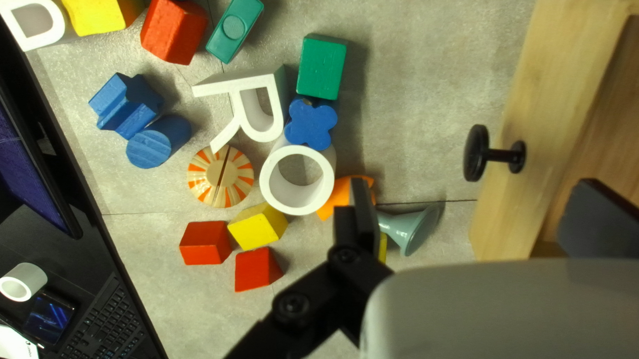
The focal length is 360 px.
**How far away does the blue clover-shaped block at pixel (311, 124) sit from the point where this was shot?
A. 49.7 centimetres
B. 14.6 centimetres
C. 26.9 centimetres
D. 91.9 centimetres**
C

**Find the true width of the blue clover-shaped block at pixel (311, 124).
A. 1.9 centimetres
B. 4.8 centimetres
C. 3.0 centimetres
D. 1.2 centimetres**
C

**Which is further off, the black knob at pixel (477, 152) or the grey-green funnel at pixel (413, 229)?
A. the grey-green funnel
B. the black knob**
A

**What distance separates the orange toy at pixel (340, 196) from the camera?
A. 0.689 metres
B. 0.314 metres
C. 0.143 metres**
B

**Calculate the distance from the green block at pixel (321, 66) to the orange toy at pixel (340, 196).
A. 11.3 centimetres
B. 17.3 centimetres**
A

